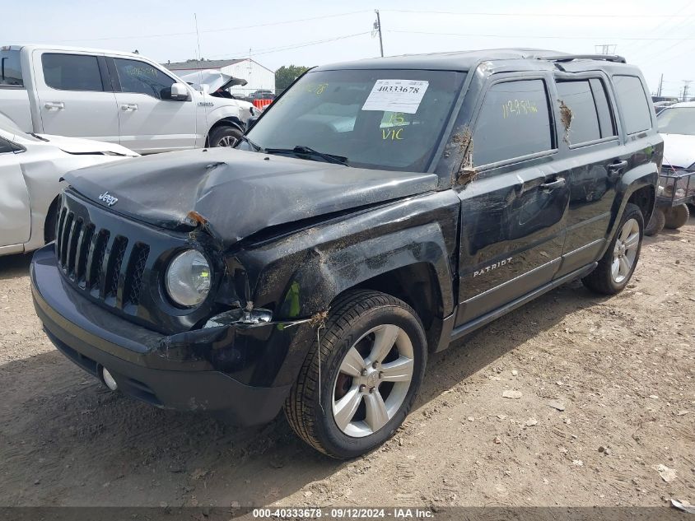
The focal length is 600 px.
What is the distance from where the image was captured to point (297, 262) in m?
2.43

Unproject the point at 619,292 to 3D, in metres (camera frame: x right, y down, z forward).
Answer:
(2.47, 0.29, 5.41)

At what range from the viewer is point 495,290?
3561mm

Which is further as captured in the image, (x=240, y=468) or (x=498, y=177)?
(x=498, y=177)

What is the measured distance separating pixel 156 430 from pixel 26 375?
43.0 inches

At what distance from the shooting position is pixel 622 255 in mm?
5232

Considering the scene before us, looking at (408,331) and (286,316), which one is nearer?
(286,316)

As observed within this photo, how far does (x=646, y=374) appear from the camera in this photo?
3937 mm

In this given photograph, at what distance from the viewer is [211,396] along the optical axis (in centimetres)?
240

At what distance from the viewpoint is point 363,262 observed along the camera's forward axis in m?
2.66

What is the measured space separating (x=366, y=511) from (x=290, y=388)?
66 centimetres

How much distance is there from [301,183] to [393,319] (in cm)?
78

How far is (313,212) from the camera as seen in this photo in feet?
8.36

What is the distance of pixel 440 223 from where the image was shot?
3049mm

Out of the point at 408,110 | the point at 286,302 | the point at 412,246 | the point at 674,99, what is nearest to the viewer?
the point at 286,302

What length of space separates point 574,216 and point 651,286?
6.86ft

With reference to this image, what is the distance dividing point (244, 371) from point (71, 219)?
138 centimetres

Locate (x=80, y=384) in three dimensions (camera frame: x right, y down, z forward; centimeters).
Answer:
(-160, 74, 356)

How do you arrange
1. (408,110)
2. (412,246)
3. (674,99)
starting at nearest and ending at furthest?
(412,246) → (408,110) → (674,99)

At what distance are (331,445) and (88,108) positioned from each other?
6822 millimetres

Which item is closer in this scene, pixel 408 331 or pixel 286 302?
pixel 286 302

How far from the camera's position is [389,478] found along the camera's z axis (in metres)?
2.84

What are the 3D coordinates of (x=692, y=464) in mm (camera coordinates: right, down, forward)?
(1756, 1038, 3032)
